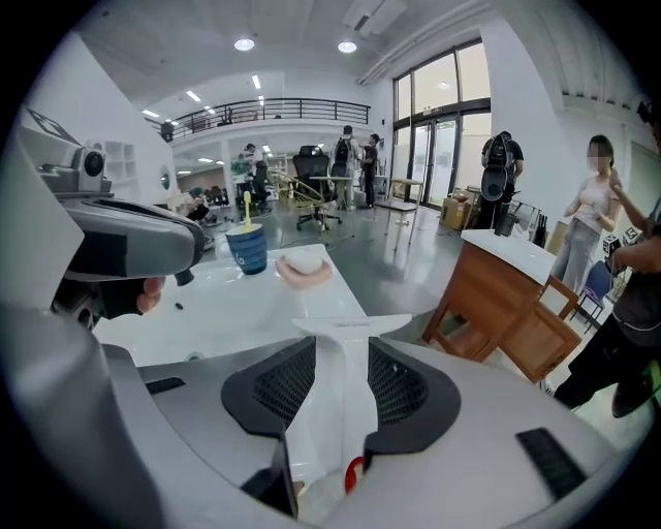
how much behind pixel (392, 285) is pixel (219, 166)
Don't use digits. Eight feet
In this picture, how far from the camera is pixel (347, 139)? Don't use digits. Eight feet
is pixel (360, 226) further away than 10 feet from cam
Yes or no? No
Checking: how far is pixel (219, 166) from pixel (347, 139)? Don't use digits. Thirteen feet
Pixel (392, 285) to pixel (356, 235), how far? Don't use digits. Three feet
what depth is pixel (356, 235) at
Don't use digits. Six feet
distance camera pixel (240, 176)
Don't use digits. Twelve feet
